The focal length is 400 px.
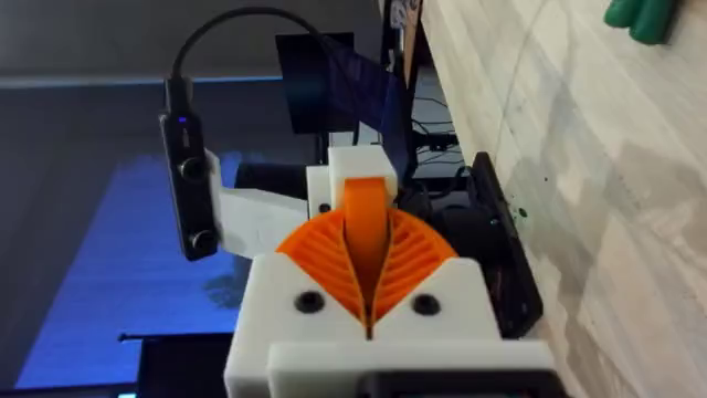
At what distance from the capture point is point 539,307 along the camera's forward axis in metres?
0.356

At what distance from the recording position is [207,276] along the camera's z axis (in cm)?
230.3

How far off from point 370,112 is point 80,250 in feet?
6.956

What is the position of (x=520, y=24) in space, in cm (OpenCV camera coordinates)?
(15.1, -15.6, 37.4)

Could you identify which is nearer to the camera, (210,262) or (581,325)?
(581,325)

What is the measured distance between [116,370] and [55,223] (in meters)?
1.005

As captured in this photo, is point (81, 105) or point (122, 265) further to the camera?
point (81, 105)

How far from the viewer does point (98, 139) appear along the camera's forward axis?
275.6cm

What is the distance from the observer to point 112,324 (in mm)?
2132

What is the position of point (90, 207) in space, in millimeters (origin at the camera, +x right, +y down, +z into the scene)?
(-1645, 87, 2480)

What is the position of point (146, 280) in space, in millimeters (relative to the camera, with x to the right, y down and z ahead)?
(-1185, 489, 2263)

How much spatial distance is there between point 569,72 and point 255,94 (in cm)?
296.0

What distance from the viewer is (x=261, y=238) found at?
1.044 ft

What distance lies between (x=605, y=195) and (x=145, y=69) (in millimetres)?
3330

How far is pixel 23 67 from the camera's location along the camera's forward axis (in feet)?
9.647

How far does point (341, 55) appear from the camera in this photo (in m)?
0.982

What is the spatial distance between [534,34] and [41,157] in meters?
3.214

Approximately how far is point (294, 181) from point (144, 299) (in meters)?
2.251

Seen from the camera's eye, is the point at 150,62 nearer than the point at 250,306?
No

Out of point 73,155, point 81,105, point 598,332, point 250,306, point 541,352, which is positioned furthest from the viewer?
point 81,105

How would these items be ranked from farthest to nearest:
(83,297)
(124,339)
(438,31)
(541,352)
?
(83,297) > (124,339) > (438,31) > (541,352)

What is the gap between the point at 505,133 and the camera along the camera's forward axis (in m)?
0.417

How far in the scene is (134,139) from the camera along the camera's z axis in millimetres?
2774
